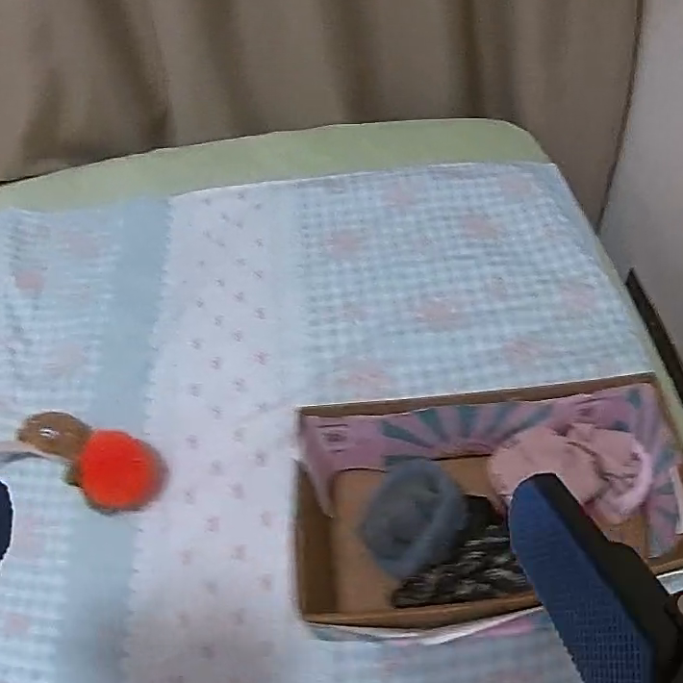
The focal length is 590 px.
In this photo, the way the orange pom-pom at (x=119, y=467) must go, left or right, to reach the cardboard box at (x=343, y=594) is right.
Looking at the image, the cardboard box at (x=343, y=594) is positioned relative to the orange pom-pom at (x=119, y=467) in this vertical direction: down.
